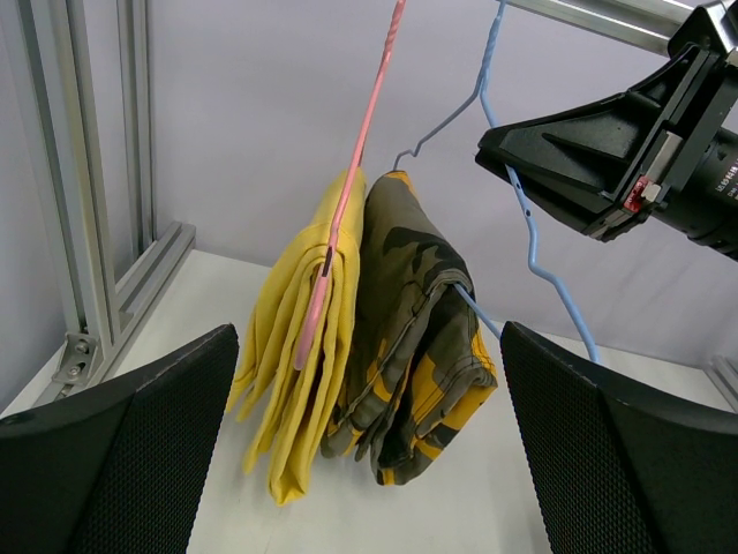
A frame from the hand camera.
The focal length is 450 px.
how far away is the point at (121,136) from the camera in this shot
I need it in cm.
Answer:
65.0 cm.
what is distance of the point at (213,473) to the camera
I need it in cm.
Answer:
48.7 cm.
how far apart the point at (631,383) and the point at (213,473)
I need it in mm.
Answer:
493 mm.
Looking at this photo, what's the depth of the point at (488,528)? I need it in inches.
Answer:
20.2 in.
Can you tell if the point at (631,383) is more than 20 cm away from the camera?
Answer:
No.
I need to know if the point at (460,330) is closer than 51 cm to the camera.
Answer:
Yes.
